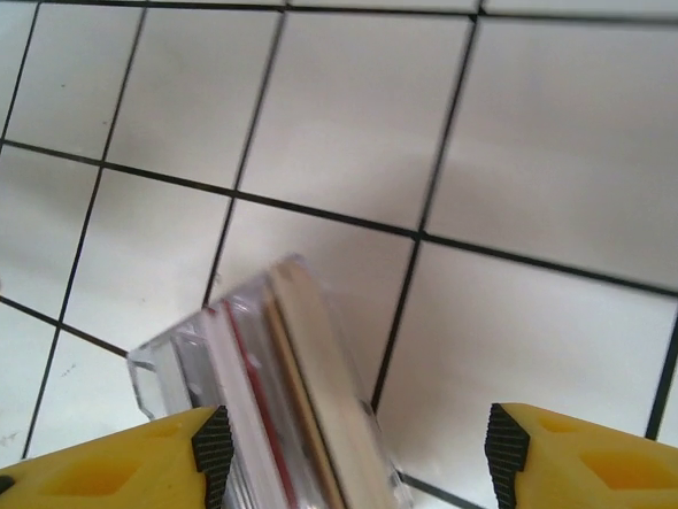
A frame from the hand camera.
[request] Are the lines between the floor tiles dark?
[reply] Yes, the lines between the tiles are dark.
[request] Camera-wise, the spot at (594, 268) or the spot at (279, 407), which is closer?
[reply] the spot at (279, 407)
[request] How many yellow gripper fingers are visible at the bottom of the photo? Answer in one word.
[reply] Two
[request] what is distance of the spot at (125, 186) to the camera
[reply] 26.5 cm
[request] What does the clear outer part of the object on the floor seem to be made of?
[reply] It seems to be made of clear plastic.
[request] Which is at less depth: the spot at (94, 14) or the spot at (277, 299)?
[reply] the spot at (277, 299)
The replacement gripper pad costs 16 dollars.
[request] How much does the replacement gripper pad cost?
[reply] The replacement gripper pad costs 16 dollars.
